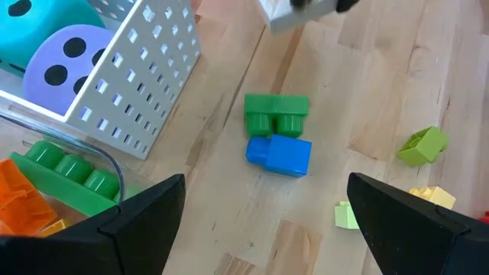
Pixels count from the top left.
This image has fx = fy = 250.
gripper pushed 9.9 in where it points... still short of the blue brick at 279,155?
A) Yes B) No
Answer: B
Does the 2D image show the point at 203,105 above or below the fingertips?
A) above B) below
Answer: A
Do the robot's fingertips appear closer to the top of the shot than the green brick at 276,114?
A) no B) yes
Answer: A
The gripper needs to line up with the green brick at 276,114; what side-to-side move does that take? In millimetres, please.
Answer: 19 mm right
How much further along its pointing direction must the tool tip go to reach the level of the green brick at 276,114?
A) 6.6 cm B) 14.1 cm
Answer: B
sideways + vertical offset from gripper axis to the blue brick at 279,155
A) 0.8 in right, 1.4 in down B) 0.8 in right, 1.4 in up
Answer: A
